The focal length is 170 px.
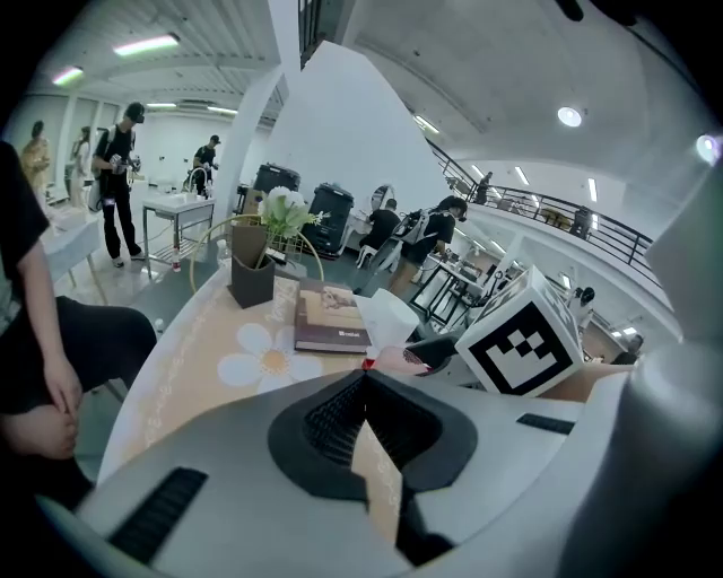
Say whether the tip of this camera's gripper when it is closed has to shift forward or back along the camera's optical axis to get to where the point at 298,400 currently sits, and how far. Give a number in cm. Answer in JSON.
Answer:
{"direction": "back", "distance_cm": 4.3}

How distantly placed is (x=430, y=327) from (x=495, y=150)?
540.6 cm

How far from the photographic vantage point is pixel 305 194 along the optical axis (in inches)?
100.14

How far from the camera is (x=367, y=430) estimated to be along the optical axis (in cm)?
22.1

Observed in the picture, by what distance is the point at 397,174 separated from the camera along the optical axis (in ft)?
9.557

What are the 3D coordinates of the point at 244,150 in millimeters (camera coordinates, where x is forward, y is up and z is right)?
(1452, 1639, -1408)

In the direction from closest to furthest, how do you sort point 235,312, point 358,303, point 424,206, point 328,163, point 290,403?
point 290,403 < point 235,312 < point 358,303 < point 328,163 < point 424,206

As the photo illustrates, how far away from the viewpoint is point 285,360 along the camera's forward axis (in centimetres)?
27.4

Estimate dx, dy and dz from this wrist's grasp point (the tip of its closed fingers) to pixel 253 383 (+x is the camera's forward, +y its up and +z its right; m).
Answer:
(0.105, -0.094, -0.175)

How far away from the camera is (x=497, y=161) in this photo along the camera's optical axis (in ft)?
11.587

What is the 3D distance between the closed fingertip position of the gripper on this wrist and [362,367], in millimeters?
245

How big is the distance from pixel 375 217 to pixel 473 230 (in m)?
3.915

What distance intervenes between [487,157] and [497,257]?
9.834 ft

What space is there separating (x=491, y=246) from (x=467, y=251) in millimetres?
798

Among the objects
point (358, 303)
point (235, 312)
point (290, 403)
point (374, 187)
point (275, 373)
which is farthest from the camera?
point (374, 187)

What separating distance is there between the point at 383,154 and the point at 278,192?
10.626ft

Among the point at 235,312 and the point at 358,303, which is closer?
the point at 235,312

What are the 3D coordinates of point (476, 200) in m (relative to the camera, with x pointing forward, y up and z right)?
(4.583, 2.854, 3.701)

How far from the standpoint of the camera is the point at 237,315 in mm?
306

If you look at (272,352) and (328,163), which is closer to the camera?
(272,352)

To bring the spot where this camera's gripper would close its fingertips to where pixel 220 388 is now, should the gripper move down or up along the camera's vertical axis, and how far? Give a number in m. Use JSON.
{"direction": "down", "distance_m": 0.094}

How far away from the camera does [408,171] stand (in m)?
2.932

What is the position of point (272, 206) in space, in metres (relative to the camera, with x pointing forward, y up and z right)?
(0.359, 0.197, -0.216)

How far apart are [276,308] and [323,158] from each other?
298.1 centimetres

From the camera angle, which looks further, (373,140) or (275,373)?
(373,140)

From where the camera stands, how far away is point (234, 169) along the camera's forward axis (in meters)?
1.493

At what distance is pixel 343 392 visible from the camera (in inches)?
3.13
